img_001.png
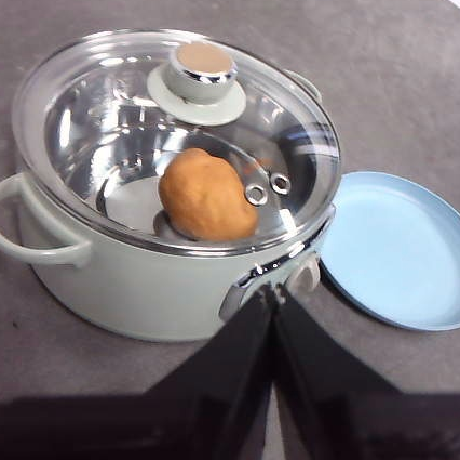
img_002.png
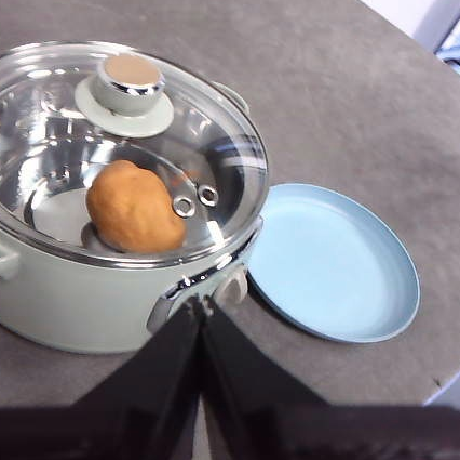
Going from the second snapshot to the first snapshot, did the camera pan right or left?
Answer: left
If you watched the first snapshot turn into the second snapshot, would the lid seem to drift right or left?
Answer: left
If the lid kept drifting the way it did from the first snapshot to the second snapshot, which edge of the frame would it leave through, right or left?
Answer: left
